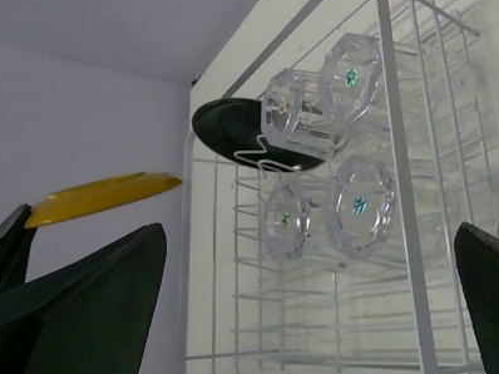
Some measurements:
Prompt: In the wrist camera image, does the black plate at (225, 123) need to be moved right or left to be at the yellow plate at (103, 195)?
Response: Left.

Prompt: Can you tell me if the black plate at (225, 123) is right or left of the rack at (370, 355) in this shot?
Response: Left.

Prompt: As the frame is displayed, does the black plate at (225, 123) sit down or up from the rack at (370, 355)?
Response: Up.

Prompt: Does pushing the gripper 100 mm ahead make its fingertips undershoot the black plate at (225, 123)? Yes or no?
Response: Yes.

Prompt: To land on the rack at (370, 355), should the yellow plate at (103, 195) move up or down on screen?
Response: Down.

